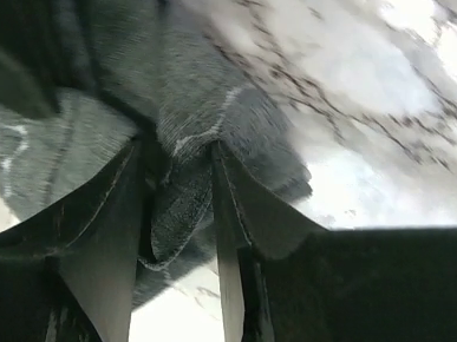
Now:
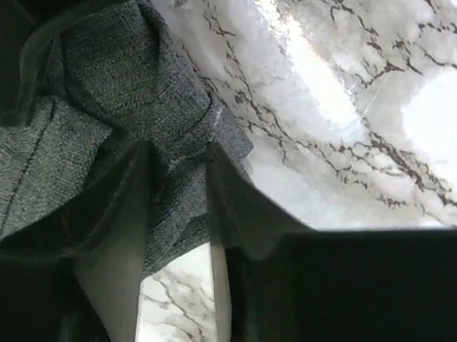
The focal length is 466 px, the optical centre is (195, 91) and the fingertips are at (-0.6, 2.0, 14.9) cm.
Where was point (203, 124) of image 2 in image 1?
[208, 104]
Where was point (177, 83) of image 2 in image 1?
[178, 65]
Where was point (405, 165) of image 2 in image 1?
out of view
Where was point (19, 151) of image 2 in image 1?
[52, 142]
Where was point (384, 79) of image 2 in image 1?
[449, 32]
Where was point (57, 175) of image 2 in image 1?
[87, 168]
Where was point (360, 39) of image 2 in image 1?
out of view
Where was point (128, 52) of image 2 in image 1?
[143, 35]
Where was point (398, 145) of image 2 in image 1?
out of view
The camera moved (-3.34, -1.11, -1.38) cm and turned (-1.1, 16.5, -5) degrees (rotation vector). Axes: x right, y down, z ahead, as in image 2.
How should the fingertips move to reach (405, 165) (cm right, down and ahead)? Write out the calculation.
In image 1: out of view, so can't triangulate
Estimated depth ≈ 17.9 cm
Right of the camera = (x - centre x) * depth / focal length = (405 - 195) * 17.9 / 466 = 8.1 cm
Down from the camera = (y - centre y) * depth / focal length = (165 - 91) * 17.9 / 466 = 2.8 cm
From the fingertips = (right, down, depth) - fingertips = (8.1, 2.8, 17.9) - (-0.6, 2.0, 14.9) = (8.7, 0.8, 3.0) cm
Between the fingers? no
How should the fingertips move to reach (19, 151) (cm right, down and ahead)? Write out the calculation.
In image 1: (52, 142)
Lens distortion: small
Corrected for the turn = (52, 142) rotated by (1.1, -16.5, 5) degrees = (-118, 119)
Disparity in x = -118 - 19 = -137 px
Pixels from centre = -118 - 195 = -313 px
Depth = (focal length * move right - pixels from centre * move ahead) / disparity = (466 * (-3.34) - (-313) * (-1.38)) / (-137) = (-1556.44 - 431.94) / (-137) = -1988.38 / (-137) = 14.5 cm
Right of the camera = (x - centre x) * depth / focal length = (19 - 195) * 14.5 / 466 = -5.5 cm
Down from the camera = (y - centre y) * depth / focal length = (151 - 91) * 14.5 / 466 = 1.9 cm
From the fingertips = (right, down, depth) - fingertips = (-5.5, 1.9, 14.5) - (-0.6, 2.0, 14.9) = (-4.9, -0.1, -0.4) cm
Between the fingers? maybe
